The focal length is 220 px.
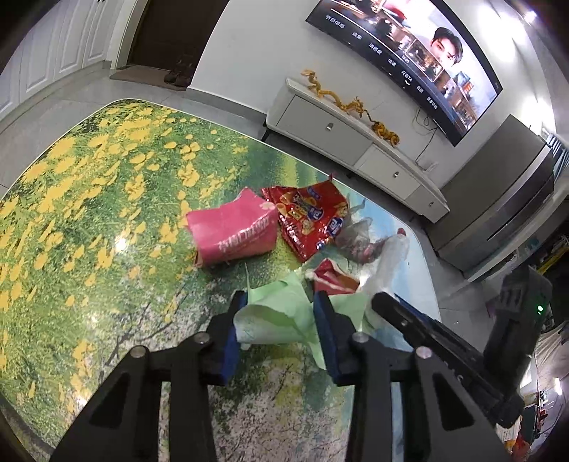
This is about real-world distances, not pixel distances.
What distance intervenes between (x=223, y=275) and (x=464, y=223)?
2180mm

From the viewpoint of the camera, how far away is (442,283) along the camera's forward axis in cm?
149.4

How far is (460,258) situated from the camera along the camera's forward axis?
1.76m

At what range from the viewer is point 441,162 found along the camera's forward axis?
1551 mm

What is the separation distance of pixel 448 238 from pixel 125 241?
7.396 feet

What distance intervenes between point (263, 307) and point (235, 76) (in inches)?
59.86

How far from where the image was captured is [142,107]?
21.6 cm

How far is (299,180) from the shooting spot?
10.78 inches

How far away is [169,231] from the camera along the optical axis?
15.0 cm

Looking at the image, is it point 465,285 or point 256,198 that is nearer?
point 256,198

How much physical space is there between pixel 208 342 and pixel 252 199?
11.2 centimetres

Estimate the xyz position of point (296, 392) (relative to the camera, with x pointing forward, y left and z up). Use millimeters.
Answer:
(125, -10, -107)

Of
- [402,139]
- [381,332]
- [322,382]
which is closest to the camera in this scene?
[322,382]

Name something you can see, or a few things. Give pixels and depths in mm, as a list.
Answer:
- green paper [274, 320]: 111 mm

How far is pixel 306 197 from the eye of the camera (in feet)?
0.65

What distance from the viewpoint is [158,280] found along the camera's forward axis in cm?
12.7

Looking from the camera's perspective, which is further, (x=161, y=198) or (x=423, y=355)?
(x=161, y=198)

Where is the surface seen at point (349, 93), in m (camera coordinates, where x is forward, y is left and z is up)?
(1.190, -0.458, 0.985)
